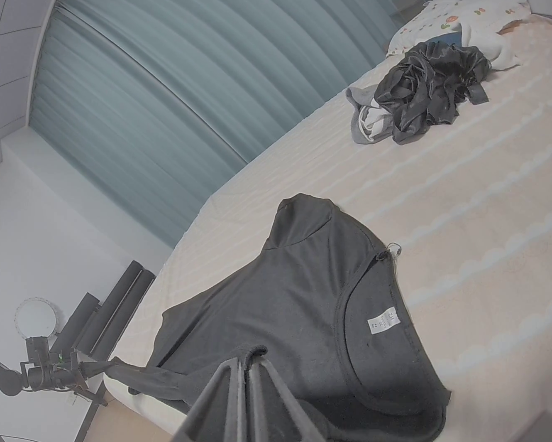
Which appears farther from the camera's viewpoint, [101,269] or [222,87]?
[101,269]

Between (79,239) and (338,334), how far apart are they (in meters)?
2.693

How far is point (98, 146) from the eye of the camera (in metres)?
1.744

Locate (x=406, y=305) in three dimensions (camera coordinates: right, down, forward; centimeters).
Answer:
(13.7, 8.2, 19.7)

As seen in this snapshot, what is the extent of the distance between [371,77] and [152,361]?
1.363 meters

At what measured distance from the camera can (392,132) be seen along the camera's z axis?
17.33 inches

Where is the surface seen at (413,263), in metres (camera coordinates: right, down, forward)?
(0.157, 0.044, 0.224)

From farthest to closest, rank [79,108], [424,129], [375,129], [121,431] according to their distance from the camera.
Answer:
[79,108] → [121,431] → [375,129] → [424,129]

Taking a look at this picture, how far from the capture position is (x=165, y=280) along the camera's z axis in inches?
34.69

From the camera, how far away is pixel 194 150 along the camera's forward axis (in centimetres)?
179.4

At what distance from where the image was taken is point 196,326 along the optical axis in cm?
41.4

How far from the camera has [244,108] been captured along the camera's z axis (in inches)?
61.08

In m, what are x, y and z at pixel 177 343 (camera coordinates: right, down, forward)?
(-0.219, 0.276, 0.402)

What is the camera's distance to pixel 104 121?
5.210 ft

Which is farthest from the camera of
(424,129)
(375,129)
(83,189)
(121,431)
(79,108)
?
(83,189)

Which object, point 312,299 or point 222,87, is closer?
point 312,299

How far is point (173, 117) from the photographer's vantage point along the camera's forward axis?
63.51 inches

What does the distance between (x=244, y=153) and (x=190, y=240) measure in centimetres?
97.3

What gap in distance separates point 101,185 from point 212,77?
1.802 metres

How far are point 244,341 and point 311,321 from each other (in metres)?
0.117

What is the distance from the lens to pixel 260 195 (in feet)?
2.533

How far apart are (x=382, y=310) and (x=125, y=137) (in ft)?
7.646
